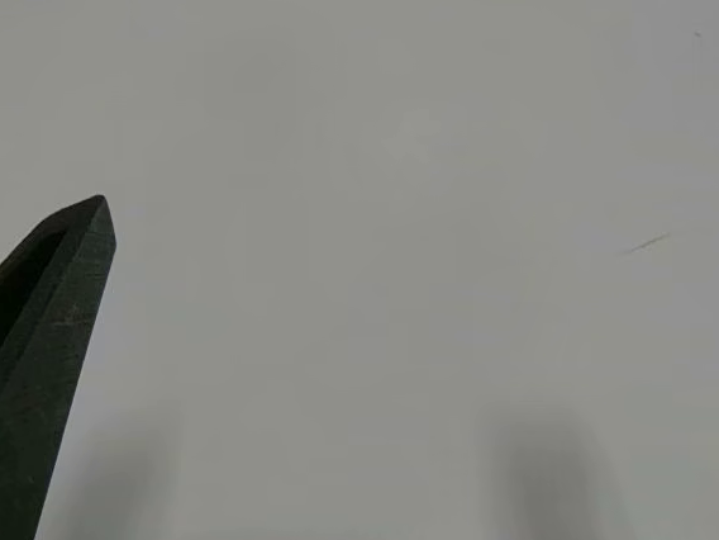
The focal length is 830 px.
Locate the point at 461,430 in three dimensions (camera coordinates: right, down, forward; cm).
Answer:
(2.9, 4.5, 23.2)

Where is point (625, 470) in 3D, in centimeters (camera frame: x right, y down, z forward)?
(7.1, 5.4, 22.1)

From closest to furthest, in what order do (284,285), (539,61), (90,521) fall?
(90,521), (284,285), (539,61)

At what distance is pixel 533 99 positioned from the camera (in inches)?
13.55

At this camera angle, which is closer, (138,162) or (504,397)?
(504,397)

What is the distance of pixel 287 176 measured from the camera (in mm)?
317

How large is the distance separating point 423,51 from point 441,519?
9.12 inches

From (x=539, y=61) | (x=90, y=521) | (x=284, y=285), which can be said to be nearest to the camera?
(x=90, y=521)

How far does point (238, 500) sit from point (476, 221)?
0.426ft

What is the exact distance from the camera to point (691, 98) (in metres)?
0.340

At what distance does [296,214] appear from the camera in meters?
0.300

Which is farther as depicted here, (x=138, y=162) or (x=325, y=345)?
(x=138, y=162)

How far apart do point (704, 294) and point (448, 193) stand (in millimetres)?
94

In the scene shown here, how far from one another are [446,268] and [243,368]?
7.6cm

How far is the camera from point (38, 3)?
0.434 m

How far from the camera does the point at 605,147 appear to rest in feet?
1.047

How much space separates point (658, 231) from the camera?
0.932 ft

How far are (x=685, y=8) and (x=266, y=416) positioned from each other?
11.53 inches

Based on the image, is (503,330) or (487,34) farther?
(487,34)

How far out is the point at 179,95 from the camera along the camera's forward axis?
1.187ft

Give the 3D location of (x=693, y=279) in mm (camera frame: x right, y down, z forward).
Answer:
(108, 3, 268)

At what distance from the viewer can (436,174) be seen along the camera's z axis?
313 mm

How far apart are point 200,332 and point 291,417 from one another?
45 millimetres
